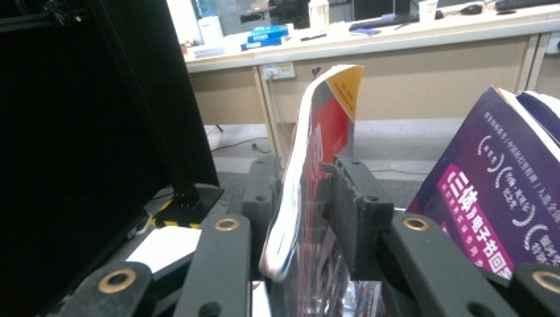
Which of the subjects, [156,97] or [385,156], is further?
[385,156]

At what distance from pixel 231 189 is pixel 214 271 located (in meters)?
1.719

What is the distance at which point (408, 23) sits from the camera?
1329 millimetres

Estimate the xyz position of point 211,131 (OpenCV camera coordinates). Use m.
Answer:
(-0.609, -0.248, 2.580)

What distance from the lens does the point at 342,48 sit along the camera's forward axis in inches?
50.79

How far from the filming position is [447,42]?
3.770 ft

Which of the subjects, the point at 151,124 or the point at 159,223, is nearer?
the point at 151,124

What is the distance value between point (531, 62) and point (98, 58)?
175.0 cm

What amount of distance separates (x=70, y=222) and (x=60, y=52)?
673mm

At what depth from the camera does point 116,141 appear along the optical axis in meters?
1.332

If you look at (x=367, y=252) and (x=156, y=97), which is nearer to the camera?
(x=367, y=252)

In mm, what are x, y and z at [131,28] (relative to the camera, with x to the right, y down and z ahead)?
(-609, -537, 1170)

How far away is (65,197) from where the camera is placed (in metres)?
1.148

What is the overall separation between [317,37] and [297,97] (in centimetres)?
31.3

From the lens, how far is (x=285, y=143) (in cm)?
180.6

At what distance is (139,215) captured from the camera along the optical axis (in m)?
1.507

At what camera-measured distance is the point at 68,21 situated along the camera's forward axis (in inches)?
40.81

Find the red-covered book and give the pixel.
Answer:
(311, 173)
